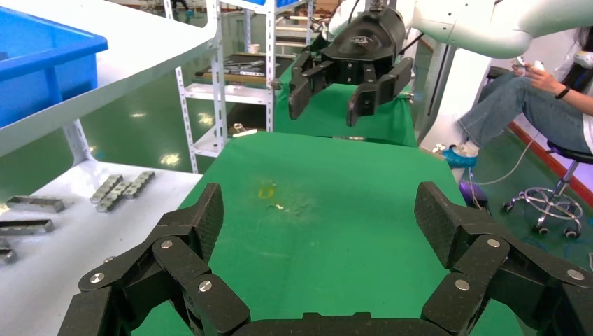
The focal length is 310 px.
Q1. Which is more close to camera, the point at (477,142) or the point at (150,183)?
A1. point at (150,183)

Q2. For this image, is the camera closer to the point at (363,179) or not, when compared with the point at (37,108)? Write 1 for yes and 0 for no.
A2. 0

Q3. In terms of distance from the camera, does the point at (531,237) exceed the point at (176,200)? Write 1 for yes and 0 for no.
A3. 1

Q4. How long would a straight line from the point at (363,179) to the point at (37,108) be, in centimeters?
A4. 56.3

